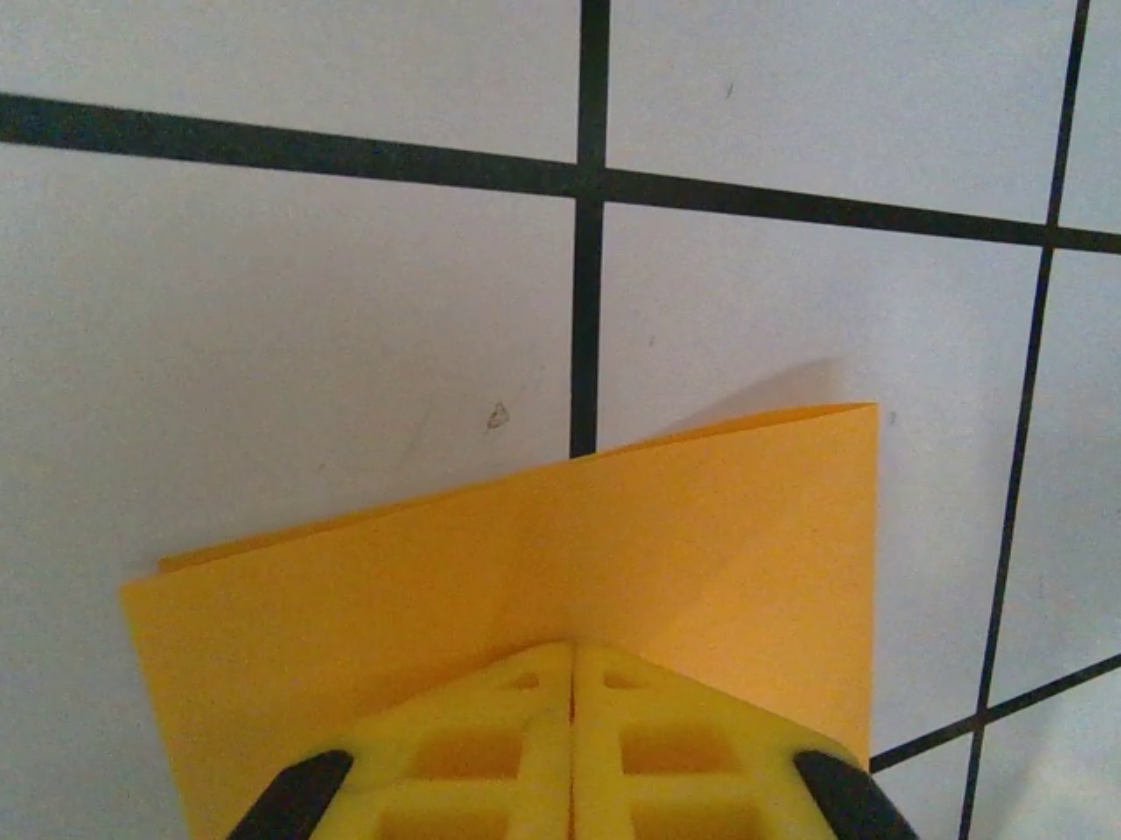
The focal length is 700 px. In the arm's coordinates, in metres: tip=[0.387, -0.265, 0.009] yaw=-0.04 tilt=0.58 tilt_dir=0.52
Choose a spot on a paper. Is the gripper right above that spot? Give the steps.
Paper: pixel (710, 552)
Spot straight below the gripper: (565, 674)
Gap right in the picture ≈ 0.021 m
Gap up in the picture ≈ 0.015 m
Picture right, in the arm's axes = (cos(yaw), sin(yaw)) = (cos(-0.04), sin(-0.04)) = (0.999, -0.040)
Picture up, in the arm's axes = (-sin(yaw), cos(yaw)) = (0.040, 0.999)
Move = gap right × picture right + gap up × picture up = 0.021 × (0.999, -0.040) + 0.015 × (0.040, 0.999) = (0.022, 0.014) m
New position = tip + move = (0.387, -0.265) + (0.022, 0.014) = (0.409, -0.251) m
Distance to move = √(0.022² + 0.014²) = 0.026 m
Lined up (within 0.02 m)? 0.026 ≥ 0.02, so no
